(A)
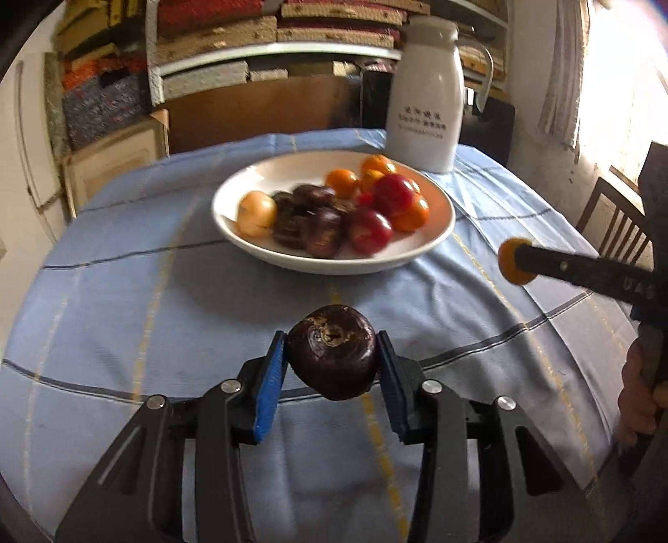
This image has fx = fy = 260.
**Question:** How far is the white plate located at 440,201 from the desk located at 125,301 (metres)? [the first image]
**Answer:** 0.346 meters

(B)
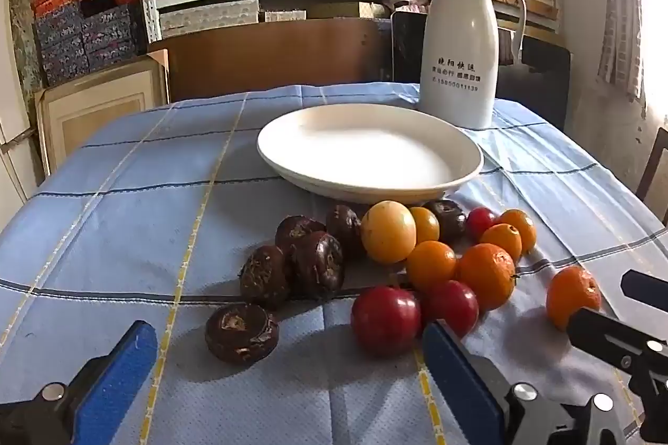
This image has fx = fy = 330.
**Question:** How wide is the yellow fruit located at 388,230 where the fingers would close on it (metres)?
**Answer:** 0.037 meters

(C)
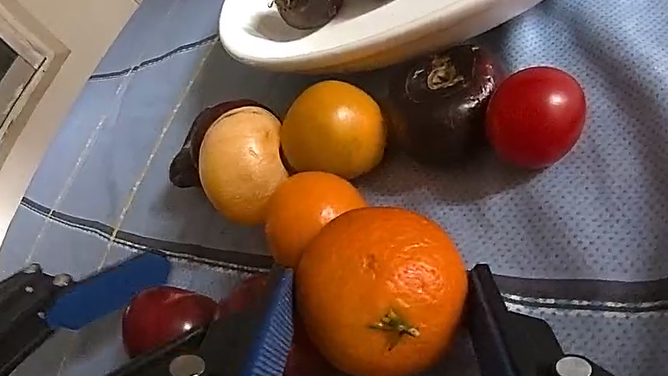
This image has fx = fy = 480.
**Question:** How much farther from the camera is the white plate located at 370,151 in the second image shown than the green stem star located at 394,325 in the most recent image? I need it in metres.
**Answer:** 0.277 meters

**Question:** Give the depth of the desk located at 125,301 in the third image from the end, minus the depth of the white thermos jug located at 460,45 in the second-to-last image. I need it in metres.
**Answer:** -0.204 meters

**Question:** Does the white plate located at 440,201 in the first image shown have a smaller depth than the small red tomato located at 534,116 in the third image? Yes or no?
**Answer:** no

